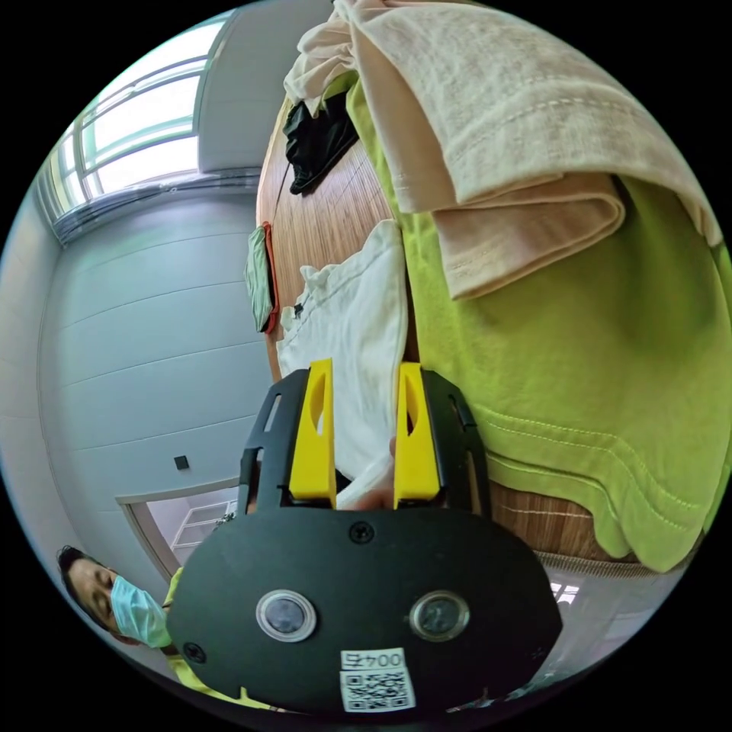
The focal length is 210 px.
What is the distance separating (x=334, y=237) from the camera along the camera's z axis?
22.8 centimetres

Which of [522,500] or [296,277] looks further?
[296,277]

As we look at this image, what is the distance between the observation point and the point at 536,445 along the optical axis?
0.073 meters

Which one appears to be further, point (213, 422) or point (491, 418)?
point (213, 422)

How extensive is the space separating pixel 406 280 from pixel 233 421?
1.492 m

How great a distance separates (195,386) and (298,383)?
1530 mm

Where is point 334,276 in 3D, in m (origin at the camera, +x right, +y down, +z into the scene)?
(-0.035, -0.104, 0.216)

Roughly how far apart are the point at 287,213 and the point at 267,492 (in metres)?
0.563

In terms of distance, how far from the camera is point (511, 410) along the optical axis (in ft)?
0.275

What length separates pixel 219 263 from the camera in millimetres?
1275

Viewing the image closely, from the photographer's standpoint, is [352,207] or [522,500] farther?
[352,207]

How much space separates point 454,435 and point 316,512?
56mm

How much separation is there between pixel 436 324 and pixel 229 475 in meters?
1.604

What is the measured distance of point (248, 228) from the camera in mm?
1396

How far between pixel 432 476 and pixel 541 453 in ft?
0.184

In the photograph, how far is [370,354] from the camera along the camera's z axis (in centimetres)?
17.2

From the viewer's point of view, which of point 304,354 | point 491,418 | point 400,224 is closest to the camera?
point 491,418

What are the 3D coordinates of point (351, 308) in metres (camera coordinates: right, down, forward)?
(-0.013, -0.058, 0.187)

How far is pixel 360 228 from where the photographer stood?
18.2cm

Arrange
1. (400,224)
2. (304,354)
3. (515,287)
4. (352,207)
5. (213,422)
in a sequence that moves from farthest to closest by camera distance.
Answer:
(213,422) → (304,354) → (352,207) → (400,224) → (515,287)

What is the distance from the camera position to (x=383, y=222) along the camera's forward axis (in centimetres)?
12.9

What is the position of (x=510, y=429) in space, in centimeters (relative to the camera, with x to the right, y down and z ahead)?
(6.7, 2.7, 8.4)

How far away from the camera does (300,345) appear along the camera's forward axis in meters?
0.411
